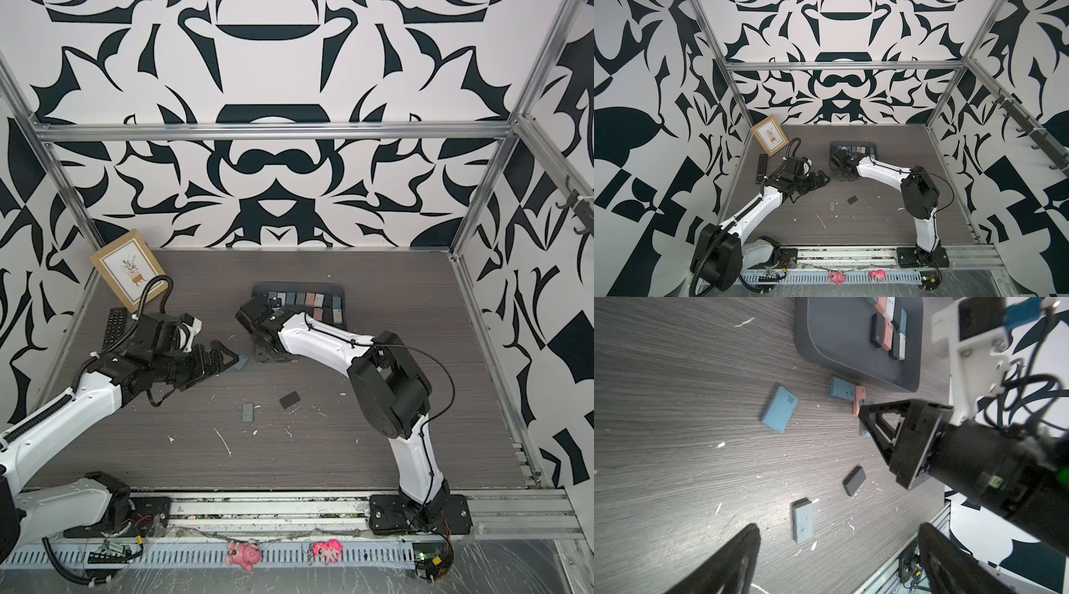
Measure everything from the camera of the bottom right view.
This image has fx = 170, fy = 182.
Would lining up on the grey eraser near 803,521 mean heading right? Nope
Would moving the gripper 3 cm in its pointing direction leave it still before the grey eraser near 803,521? Yep
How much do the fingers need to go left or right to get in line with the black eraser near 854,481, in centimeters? Right: 3.1 cm
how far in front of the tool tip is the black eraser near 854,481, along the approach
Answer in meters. Approx. 0.155 m
